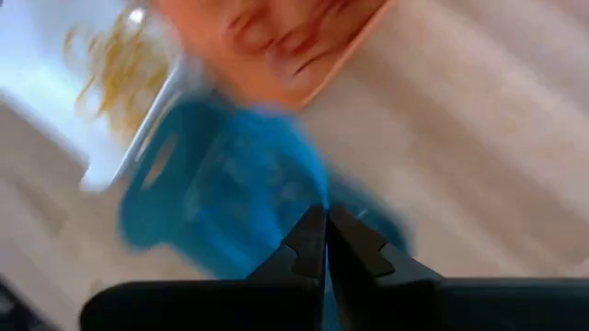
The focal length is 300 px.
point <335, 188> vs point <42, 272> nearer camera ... point <335, 188>
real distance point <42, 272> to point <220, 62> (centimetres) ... 34.0
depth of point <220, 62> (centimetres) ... 27.3
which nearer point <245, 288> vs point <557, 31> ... point <245, 288>
